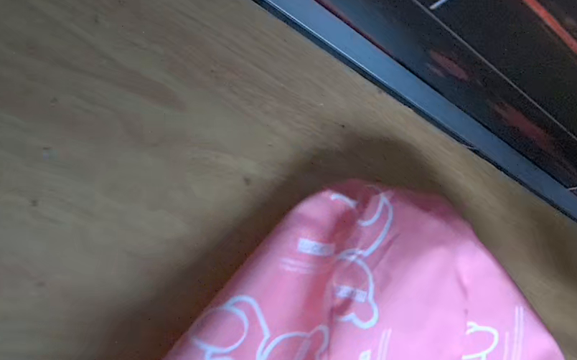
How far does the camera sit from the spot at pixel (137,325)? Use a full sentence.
The spot at pixel (137,325) sits 22.4 cm from the camera.
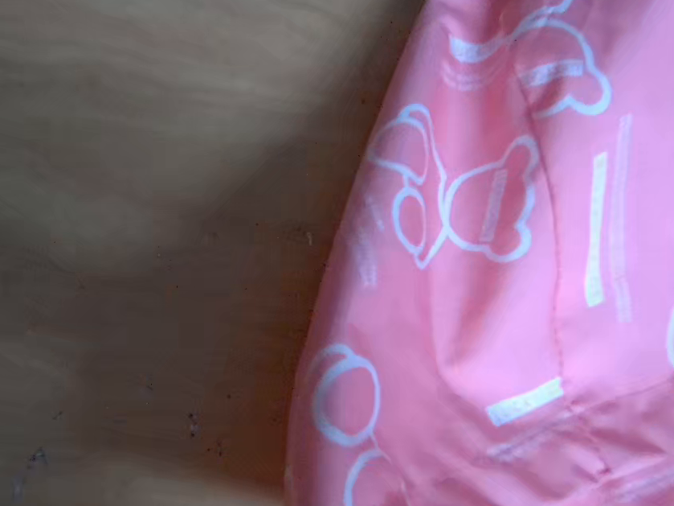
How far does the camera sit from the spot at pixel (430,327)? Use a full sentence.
The spot at pixel (430,327) sits 15.5 cm from the camera.
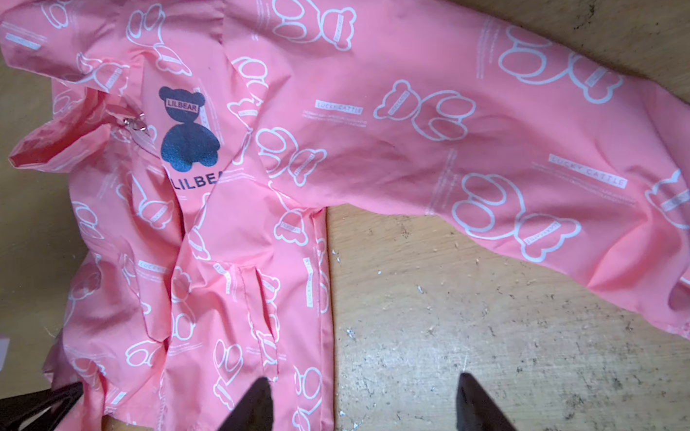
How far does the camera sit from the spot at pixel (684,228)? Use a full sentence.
The spot at pixel (684,228) sits 15.8 cm from the camera.
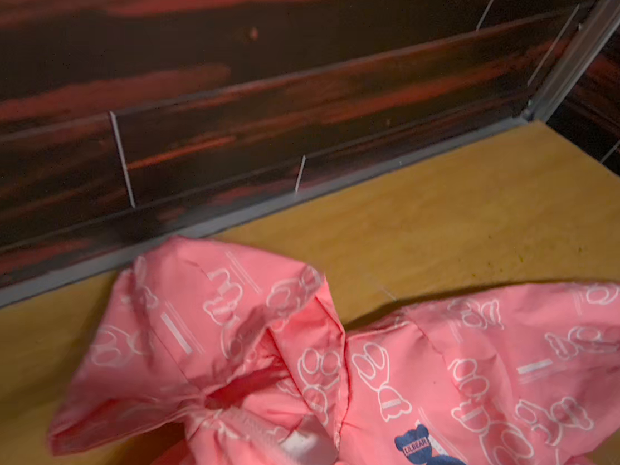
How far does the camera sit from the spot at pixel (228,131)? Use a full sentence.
The spot at pixel (228,131) sits 37.5 cm from the camera.
